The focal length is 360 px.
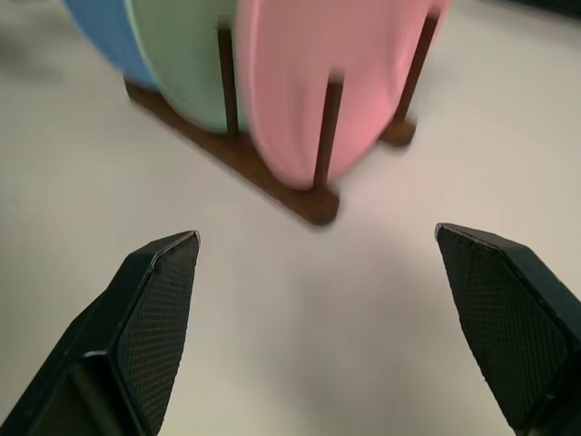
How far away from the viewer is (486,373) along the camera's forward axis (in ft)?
0.25

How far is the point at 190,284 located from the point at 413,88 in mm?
229

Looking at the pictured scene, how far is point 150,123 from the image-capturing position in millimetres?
302

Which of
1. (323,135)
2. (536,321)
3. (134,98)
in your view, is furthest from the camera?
(134,98)

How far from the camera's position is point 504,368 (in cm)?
7.1

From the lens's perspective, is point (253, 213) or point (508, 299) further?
point (253, 213)

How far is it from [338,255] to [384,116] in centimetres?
11.1

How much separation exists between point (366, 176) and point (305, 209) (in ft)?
0.20

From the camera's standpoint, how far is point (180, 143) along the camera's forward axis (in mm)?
288

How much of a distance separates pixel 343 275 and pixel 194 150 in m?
0.15

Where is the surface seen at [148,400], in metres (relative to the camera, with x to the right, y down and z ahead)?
(-0.026, 0.034, 0.066)

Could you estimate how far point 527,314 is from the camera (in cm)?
6.5

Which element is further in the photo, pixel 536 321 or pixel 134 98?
pixel 134 98

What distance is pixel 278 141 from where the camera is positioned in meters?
0.17

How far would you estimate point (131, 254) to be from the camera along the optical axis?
0.247 feet

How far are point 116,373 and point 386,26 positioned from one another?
0.24m

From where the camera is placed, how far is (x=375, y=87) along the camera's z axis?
0.788ft

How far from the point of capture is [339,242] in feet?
0.74

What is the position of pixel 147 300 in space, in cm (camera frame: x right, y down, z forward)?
(-2.6, 1.5, 6.7)

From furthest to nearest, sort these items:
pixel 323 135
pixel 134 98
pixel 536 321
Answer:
pixel 134 98
pixel 323 135
pixel 536 321

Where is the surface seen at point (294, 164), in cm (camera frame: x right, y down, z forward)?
(0.5, -2.8, 19.4)

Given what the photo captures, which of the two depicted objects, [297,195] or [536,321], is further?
[297,195]
